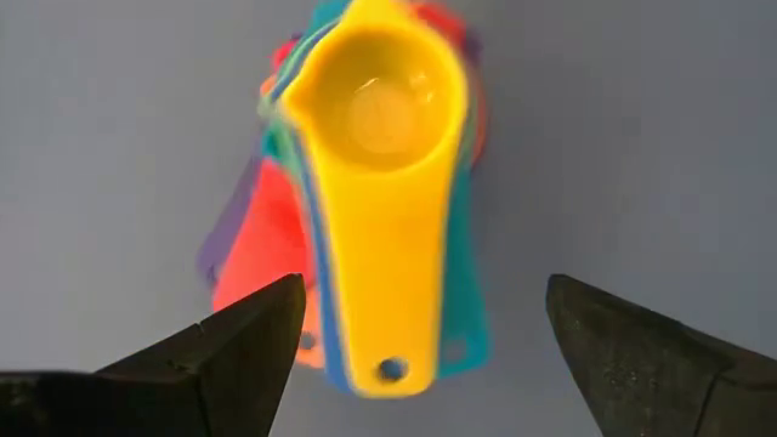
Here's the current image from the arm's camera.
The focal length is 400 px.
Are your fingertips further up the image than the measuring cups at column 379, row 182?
No.
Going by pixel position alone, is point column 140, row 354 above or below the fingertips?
In the camera image, point column 140, row 354 is below the fingertips.
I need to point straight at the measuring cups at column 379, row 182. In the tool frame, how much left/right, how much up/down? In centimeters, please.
The gripper should go 1.4 cm left and 2.8 cm up.
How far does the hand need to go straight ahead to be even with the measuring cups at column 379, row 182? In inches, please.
That'd be 0.4 in.
